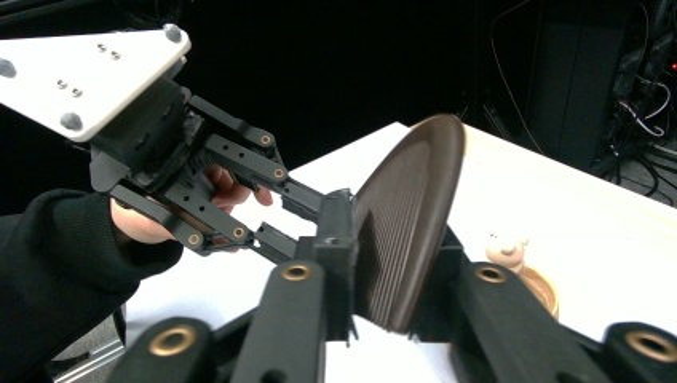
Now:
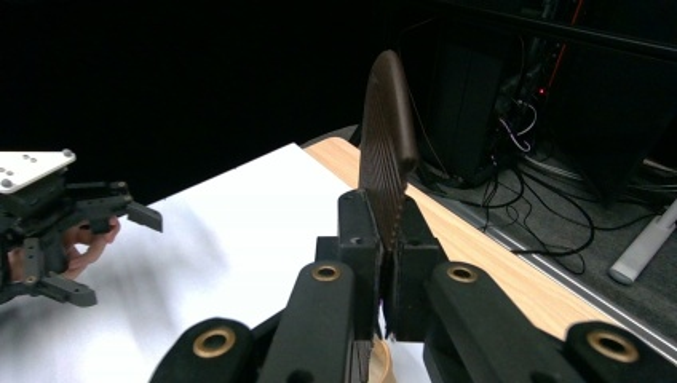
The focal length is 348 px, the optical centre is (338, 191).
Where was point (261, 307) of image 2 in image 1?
hidden
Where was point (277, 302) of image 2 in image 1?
hidden
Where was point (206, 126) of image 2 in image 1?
[304, 128]
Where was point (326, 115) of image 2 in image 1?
[417, 114]
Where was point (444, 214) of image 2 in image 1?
[581, 177]
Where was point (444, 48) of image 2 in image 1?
[545, 30]
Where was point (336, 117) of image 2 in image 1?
[427, 115]
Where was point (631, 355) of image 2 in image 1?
on the gripper
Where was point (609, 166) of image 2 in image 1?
out of view
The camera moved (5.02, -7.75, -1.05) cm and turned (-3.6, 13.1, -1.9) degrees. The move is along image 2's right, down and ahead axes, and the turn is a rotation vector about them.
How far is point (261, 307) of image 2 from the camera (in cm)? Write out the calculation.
Match in image 1: hidden, so can't triangulate
Depth ≈ 40.8 cm
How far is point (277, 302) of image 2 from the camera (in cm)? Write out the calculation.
Match in image 1: hidden, so can't triangulate
Depth ≈ 41.2 cm
